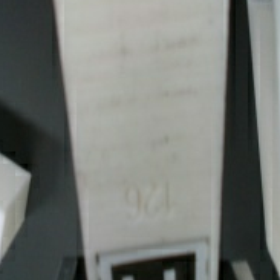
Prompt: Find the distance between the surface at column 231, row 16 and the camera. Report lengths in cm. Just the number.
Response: 13.2

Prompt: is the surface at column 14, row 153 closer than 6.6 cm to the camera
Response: nope

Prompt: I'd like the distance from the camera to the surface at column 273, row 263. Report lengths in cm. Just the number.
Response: 15.9

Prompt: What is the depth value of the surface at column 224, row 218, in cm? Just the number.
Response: 15.4

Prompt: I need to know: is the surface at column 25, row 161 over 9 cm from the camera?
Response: yep

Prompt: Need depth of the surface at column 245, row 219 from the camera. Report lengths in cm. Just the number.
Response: 15.4

